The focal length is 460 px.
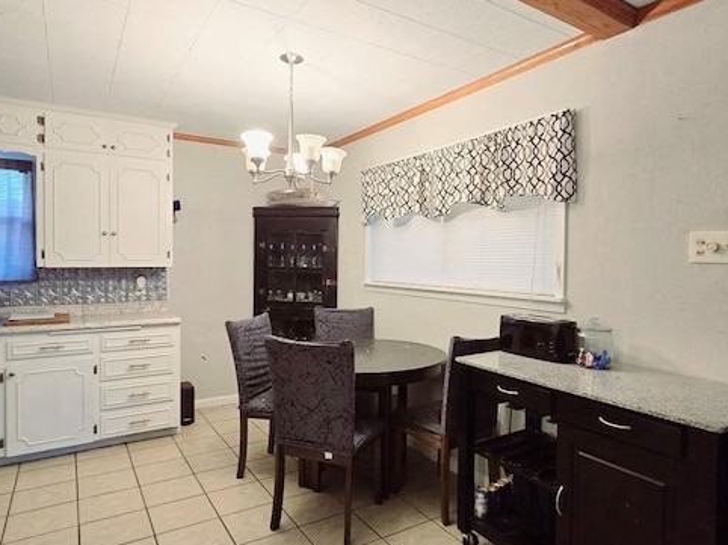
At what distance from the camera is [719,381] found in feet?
5.85

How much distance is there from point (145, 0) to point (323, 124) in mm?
1983

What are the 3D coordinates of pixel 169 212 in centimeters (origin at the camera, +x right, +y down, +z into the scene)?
(-158, -50, 389)

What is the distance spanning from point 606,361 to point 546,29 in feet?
5.35

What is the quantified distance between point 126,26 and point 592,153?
2.39m

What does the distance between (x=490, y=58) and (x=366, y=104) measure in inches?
43.4

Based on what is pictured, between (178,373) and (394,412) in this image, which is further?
(178,373)

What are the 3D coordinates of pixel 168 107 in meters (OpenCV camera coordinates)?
(-1.46, -1.24, 3.55)

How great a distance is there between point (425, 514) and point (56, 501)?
2.06m

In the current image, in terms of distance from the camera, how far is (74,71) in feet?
9.54

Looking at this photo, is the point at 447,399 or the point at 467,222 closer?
the point at 447,399

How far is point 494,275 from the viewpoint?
2890 millimetres

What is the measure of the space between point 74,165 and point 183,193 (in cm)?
87

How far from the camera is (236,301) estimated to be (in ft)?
14.9

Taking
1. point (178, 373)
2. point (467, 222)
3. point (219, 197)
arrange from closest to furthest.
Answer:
point (467, 222) < point (178, 373) < point (219, 197)

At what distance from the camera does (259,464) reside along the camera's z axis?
3.18m

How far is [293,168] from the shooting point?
2730mm

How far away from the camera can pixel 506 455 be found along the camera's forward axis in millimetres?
2133

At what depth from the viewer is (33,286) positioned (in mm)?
3733

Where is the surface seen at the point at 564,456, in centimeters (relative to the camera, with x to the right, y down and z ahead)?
(78, 71, 176)

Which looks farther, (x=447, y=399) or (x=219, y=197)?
(x=219, y=197)

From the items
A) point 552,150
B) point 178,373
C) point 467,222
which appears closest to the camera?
point 552,150

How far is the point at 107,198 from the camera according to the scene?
3.69 meters
